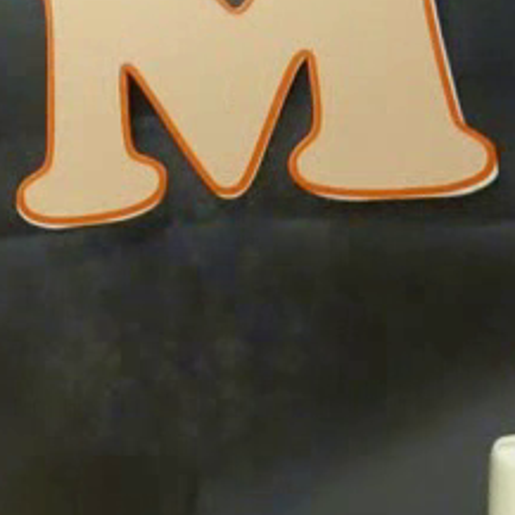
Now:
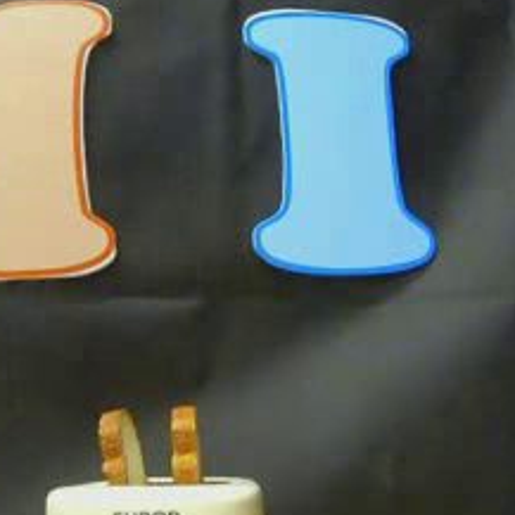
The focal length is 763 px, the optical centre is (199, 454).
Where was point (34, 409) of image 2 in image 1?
[406, 350]
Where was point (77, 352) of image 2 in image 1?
[453, 286]
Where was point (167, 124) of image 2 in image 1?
out of view
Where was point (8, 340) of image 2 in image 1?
[372, 271]
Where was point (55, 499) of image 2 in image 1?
[506, 460]
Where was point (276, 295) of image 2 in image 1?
out of view
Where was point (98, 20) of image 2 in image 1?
out of view
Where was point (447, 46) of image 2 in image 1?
out of view
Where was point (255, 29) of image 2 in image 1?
out of view
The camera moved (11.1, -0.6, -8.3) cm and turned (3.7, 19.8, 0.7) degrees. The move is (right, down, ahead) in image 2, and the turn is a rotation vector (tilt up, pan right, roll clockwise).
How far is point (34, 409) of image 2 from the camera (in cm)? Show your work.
Match in image 1: (406, 350)
Lens distortion: too large to triangulate
Estimated depth ≈ 68.5 cm
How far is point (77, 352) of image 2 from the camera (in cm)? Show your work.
Match in image 1: (453, 286)
Lens distortion: too large to triangulate
Estimated depth ≈ 67.8 cm
